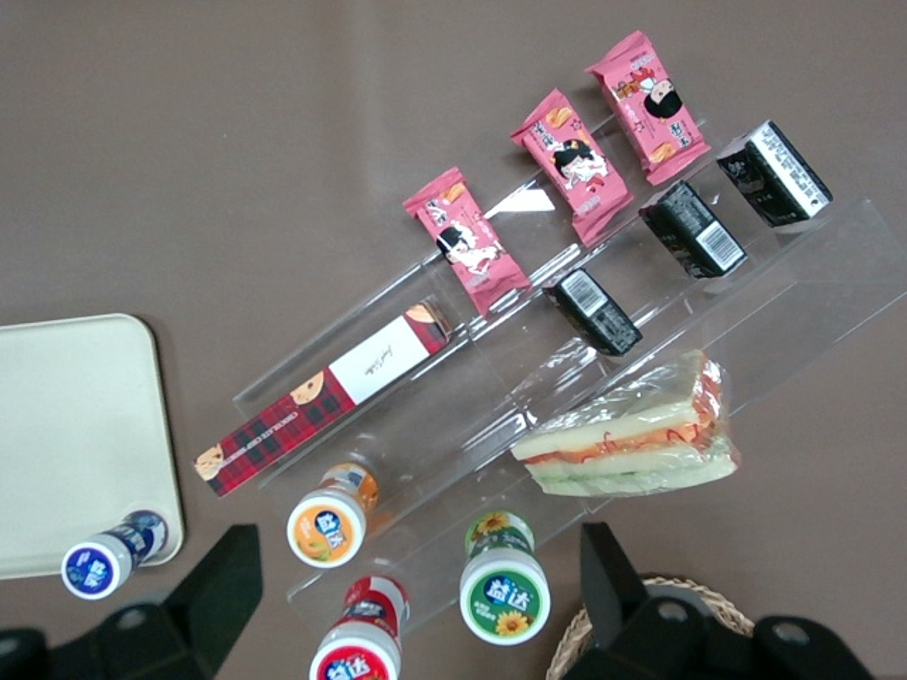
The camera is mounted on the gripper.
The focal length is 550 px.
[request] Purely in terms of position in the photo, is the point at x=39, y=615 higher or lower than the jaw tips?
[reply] lower
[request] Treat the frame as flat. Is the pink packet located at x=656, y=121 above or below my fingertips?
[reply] above
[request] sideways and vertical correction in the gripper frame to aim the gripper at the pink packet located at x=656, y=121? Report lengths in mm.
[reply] right: 175 millimetres / up: 199 millimetres
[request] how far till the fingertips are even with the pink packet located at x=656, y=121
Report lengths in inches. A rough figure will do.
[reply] about 13 inches
